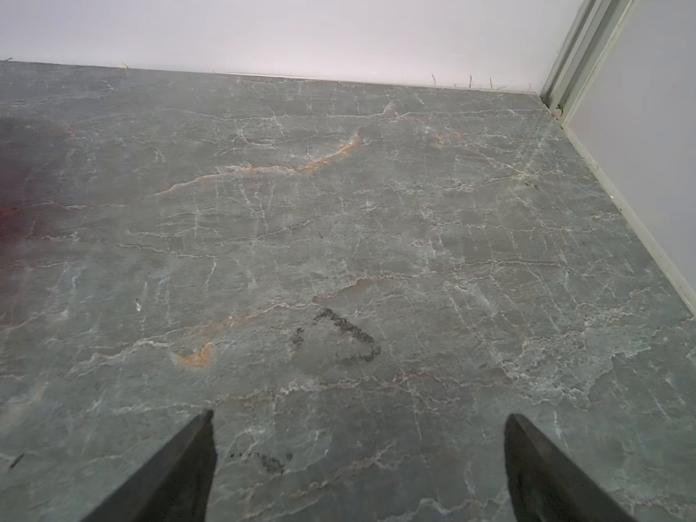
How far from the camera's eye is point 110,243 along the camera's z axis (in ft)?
0.723

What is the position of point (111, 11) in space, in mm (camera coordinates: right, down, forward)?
(-241, -239, 336)

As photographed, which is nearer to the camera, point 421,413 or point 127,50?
point 421,413

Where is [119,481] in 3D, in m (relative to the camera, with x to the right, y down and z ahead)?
(-0.096, 0.086, 0.148)

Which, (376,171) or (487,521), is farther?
(376,171)

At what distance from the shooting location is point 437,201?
10.23 inches

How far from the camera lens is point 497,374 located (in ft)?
0.596

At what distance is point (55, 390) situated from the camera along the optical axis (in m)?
0.168

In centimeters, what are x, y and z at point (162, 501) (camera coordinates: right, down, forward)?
(-4.0, 4.9, 7.7)

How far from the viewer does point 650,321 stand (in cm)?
20.6

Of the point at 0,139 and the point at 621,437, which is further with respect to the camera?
the point at 0,139

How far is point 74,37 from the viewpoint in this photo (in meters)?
0.352

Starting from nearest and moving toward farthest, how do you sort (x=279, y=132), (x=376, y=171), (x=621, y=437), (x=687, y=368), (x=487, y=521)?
(x=487, y=521)
(x=621, y=437)
(x=687, y=368)
(x=376, y=171)
(x=279, y=132)

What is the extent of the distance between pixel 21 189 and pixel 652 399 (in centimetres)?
42.0

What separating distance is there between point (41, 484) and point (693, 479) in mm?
289

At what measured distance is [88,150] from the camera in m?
0.275

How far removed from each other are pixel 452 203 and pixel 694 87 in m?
0.210

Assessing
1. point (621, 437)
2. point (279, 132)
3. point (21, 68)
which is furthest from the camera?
point (21, 68)

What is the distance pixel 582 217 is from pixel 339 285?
0.672 ft

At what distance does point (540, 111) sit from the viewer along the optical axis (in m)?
0.358

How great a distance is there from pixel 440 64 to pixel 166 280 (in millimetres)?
352

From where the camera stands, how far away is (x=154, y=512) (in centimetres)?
7.4

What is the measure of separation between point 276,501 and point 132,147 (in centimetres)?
27.3
